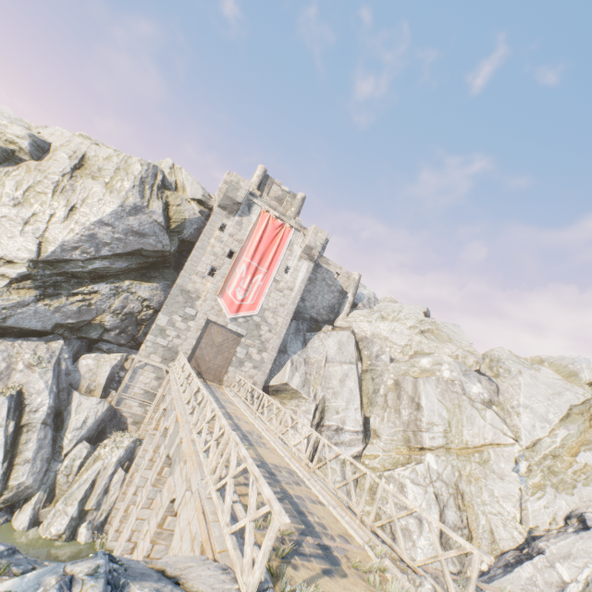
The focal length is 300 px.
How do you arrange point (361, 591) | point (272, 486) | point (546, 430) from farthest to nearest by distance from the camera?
point (546, 430) → point (272, 486) → point (361, 591)

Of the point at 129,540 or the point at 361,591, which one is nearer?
the point at 361,591

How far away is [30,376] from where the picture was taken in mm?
15984

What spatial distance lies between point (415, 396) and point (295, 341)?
34.3 feet

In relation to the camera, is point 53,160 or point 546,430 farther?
point 53,160

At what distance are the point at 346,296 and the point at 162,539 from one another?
24.2 m

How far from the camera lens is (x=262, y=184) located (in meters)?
29.3

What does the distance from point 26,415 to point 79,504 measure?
5225mm

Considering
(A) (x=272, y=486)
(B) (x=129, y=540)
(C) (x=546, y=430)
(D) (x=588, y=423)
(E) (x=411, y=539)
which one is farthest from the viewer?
(D) (x=588, y=423)

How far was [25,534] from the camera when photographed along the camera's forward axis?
1354cm

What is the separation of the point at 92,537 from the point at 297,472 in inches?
502

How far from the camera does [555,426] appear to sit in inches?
755

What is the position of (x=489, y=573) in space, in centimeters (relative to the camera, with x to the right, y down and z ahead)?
(926, 1329, 1415)

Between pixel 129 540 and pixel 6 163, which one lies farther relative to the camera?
pixel 6 163

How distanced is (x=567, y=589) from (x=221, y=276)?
22.1 m

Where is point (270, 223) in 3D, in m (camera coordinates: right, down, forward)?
(-2.02, -5.78, 23.56)

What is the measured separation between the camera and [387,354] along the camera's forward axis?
27062 millimetres

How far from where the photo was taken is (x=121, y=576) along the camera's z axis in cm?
330

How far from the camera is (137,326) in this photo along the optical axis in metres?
20.8

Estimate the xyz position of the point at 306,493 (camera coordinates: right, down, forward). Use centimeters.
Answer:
(30, 551, 826)

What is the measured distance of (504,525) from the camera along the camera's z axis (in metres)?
16.2

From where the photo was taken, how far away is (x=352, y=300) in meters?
29.8

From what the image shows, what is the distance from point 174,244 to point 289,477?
1848 centimetres
